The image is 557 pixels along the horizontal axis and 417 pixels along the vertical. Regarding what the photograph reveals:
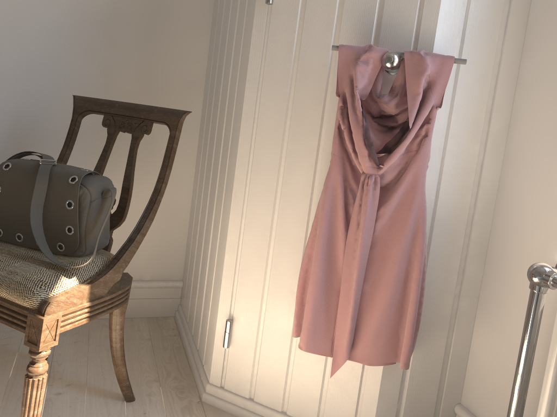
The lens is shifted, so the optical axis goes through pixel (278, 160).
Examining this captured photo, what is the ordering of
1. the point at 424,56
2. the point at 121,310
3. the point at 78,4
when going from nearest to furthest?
the point at 424,56
the point at 121,310
the point at 78,4

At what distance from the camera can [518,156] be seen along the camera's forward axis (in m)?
1.27

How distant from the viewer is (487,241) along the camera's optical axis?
4.38 feet

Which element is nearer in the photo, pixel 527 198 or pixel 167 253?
pixel 527 198

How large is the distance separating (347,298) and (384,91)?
0.54 metres

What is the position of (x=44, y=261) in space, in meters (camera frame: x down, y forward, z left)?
(0.25, 1.18, 0.57)

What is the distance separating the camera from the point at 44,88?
5.83 ft

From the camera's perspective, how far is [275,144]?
138 centimetres

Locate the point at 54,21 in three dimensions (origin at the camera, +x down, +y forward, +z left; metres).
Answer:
(-0.51, 1.76, 0.82)

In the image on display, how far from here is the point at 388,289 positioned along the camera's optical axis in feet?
4.00

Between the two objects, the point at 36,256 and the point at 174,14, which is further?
the point at 174,14

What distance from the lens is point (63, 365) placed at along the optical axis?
1592mm

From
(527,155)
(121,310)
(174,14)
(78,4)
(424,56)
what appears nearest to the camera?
(424,56)

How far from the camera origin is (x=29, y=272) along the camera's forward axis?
111cm

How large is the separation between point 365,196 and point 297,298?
345 mm

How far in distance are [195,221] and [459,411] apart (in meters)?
1.11

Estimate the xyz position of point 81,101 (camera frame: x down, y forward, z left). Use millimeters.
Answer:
(-196, 1590, 653)

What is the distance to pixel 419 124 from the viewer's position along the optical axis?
118 cm

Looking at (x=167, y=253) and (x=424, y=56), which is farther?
(x=167, y=253)

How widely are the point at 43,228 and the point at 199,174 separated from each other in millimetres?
767

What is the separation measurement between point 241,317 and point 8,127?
1101 millimetres

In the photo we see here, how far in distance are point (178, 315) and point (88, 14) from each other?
4.10ft

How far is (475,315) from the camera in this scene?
1.36 m
